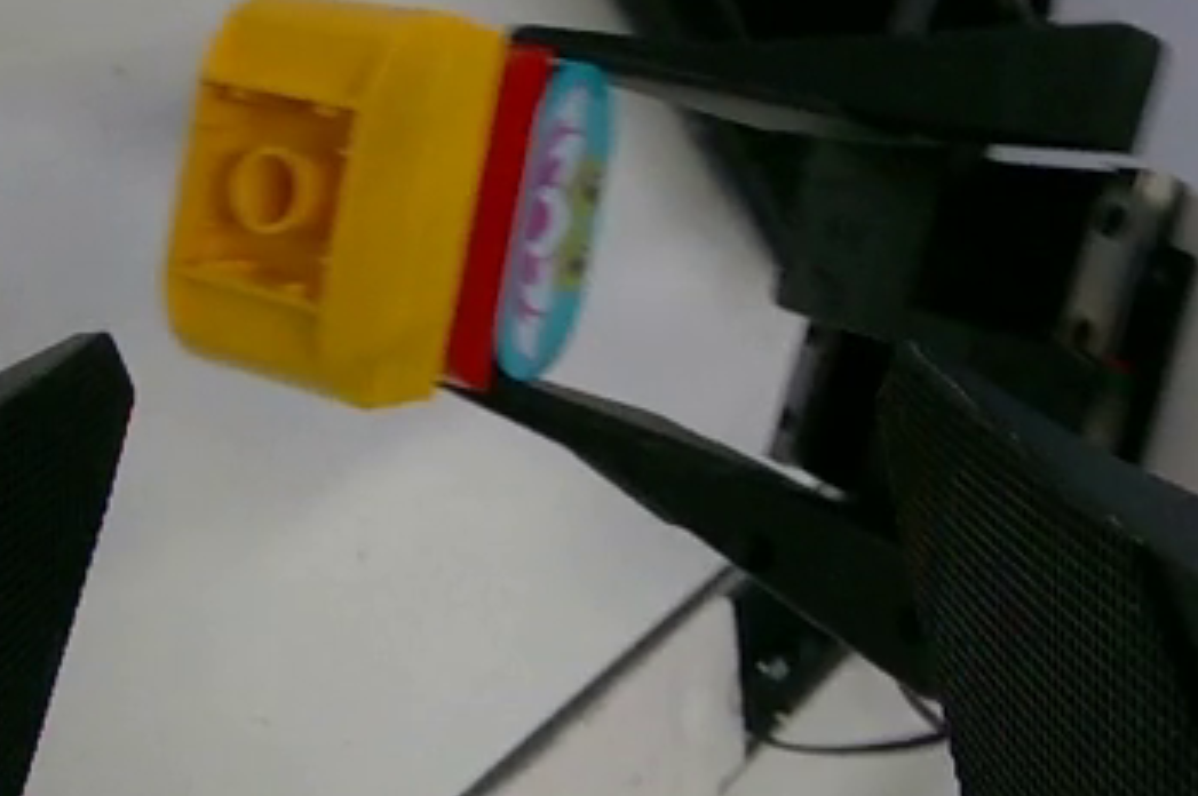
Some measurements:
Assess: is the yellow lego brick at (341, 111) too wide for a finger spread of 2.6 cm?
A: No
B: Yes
B: Yes
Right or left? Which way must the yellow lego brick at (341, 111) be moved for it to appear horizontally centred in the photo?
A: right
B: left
A: right
